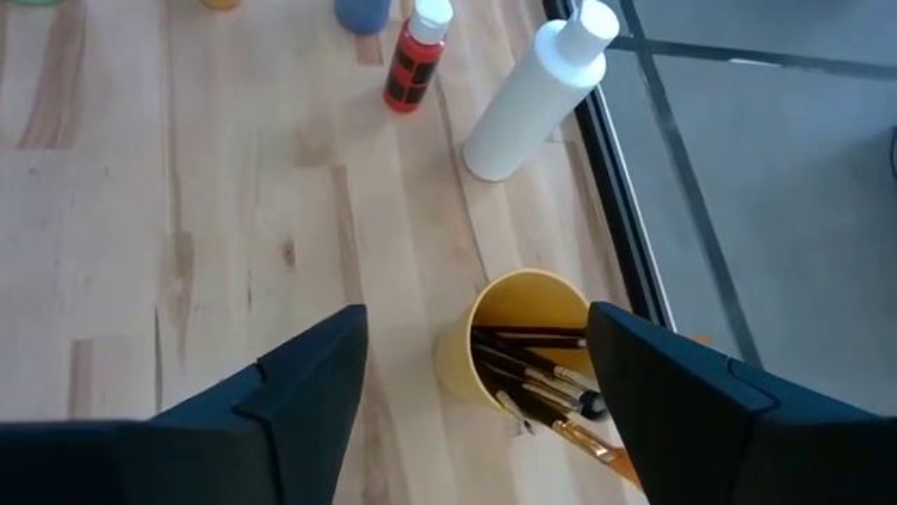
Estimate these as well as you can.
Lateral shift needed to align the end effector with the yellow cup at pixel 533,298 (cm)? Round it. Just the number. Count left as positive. -4
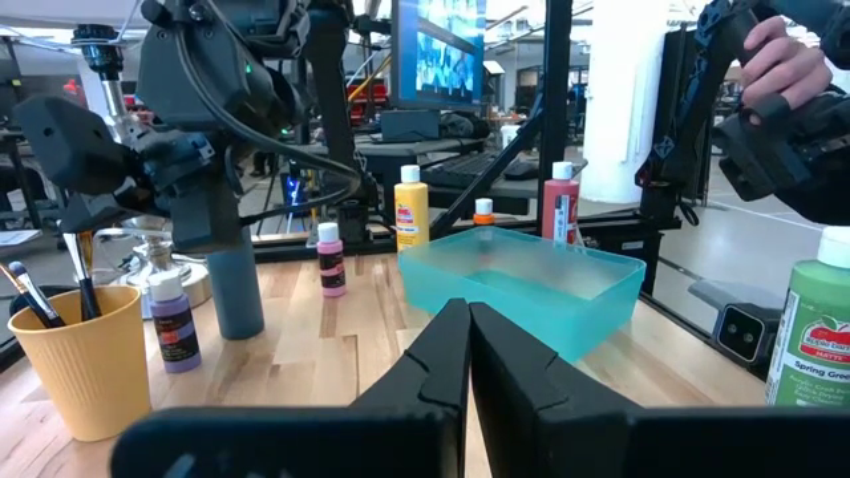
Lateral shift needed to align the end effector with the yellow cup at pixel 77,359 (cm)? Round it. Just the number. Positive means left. 28
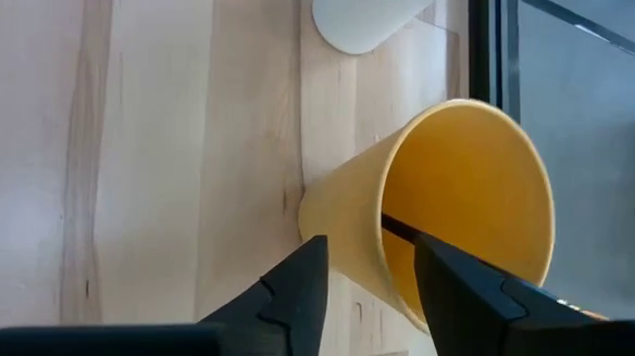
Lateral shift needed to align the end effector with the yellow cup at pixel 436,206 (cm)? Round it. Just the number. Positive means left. -3
